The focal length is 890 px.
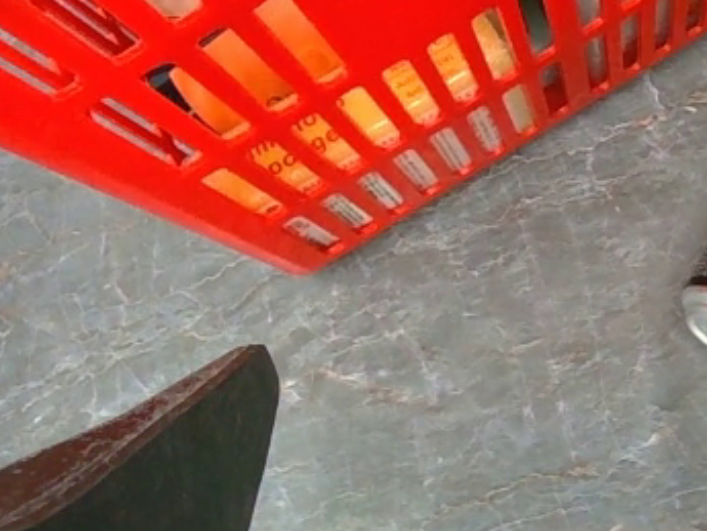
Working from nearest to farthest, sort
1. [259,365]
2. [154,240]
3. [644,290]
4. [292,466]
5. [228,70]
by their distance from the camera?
[259,365] → [228,70] → [644,290] → [292,466] → [154,240]

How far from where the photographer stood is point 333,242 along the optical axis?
1.121ft

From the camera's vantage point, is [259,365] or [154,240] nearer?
[259,365]

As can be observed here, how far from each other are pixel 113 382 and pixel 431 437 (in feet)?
0.440

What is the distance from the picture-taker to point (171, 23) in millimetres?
199

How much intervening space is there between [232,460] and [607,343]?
0.209 metres

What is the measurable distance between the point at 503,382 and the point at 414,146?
0.093 metres

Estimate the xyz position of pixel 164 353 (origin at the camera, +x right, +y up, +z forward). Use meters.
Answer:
(-0.072, -0.035, 0.375)

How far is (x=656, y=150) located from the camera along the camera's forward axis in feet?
1.086

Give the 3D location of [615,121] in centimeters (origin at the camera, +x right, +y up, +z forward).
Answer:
(10.5, 5.8, 34.1)

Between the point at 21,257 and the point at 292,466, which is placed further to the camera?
the point at 21,257

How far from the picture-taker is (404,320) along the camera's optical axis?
34.4 cm

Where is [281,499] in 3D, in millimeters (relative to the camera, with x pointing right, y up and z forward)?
(-24, -86, 337)

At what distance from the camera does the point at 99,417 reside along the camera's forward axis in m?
0.375

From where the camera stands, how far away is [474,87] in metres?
0.283

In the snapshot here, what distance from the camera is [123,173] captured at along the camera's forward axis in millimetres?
239

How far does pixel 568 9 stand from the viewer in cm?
26.4

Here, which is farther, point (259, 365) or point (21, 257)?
point (21, 257)

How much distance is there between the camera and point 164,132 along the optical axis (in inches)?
9.71

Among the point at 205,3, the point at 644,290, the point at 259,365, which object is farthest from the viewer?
the point at 644,290

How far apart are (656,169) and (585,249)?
0.141ft

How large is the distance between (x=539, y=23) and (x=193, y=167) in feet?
0.392
